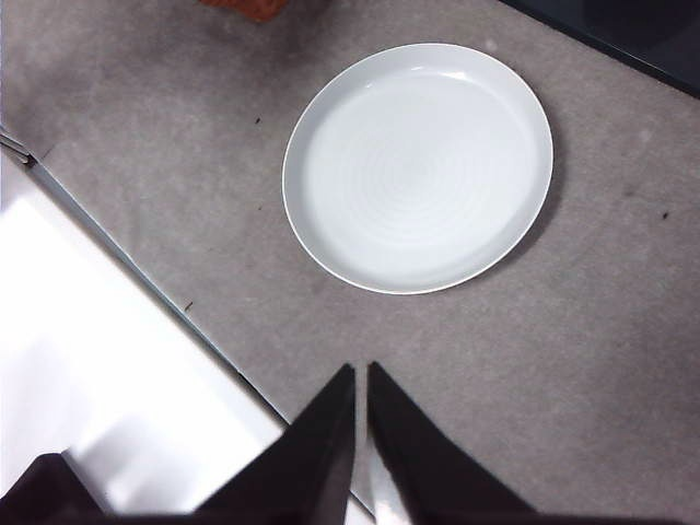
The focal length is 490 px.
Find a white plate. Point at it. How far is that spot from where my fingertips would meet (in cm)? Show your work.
Where the fingertips would meet: at (362, 379), depth ≈ 12.3 cm
White plate: at (417, 172), depth ≈ 35.1 cm
Forward = object depth − fingertip depth = 35.1 − 12.3 = 22.8 cm
Right of the fingertips ≈ 4.1 cm
Down from the fingertips ≈ -9.3 cm
Total distance = √(forward² + right² + down²) = √(22.8² + 4.1² + (-9.3)²) = 25.0 cm
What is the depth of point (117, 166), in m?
0.432
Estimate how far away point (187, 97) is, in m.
0.432
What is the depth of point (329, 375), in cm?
33.3
